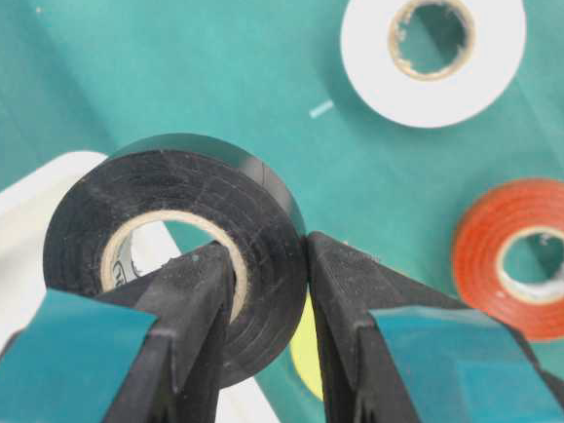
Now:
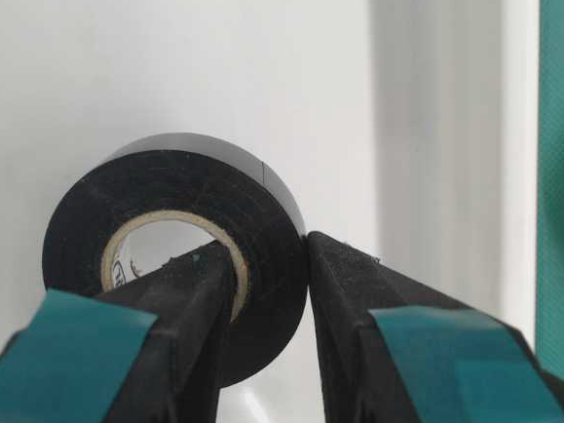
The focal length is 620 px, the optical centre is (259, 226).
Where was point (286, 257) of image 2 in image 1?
moved
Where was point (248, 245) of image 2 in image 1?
moved
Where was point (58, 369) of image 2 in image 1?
on the gripper
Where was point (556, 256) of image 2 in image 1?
[305, 394]
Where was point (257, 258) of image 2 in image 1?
moved
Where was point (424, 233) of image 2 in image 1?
[243, 402]
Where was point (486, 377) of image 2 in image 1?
on the gripper
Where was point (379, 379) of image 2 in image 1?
on the gripper
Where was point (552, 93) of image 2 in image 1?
hidden
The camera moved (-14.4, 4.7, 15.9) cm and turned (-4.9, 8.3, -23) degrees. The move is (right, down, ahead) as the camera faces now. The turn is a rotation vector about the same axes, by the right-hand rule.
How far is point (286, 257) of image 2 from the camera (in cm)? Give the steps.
In image 1: it moved, so can't triangulate
Estimated depth ≈ 15.3 cm
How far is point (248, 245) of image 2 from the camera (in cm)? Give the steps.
In image 1: it moved, so can't triangulate
Estimated depth ≈ 15.2 cm
